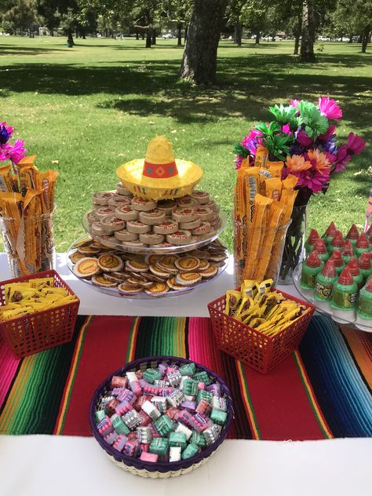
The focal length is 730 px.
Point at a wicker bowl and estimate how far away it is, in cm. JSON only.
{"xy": [157, 466], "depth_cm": 119.8}
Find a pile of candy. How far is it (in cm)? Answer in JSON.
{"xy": [146, 268], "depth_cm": 162.1}
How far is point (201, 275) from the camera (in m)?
1.62
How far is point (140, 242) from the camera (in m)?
1.61
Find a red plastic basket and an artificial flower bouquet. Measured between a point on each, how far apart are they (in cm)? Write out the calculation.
Red plastic basket: pixel (256, 339), depth: about 142.0 cm
Artificial flower bouquet: pixel (301, 158), depth: about 159.9 cm
Gap in the image plane: about 39.4 cm
Depth gap = 159.9 - 142.0 = 17.9 cm
Distance = sqrt(gap in the image plane^2 + depth gap^2) = sqrt(39.4^2 + 17.9^2) = 43.3 cm
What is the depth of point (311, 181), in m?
1.63
